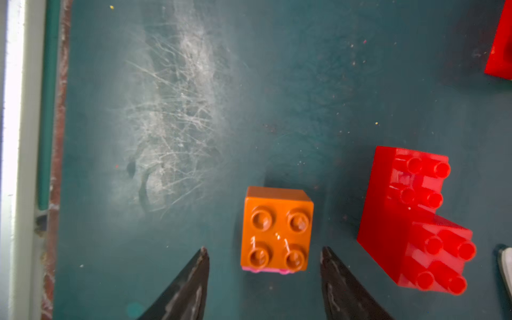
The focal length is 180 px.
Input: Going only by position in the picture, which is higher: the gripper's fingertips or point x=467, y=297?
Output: The gripper's fingertips
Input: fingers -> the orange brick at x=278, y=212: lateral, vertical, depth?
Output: Right: 0.008 m, up: 0.030 m, forward: 0.000 m
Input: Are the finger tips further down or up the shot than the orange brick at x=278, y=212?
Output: Down
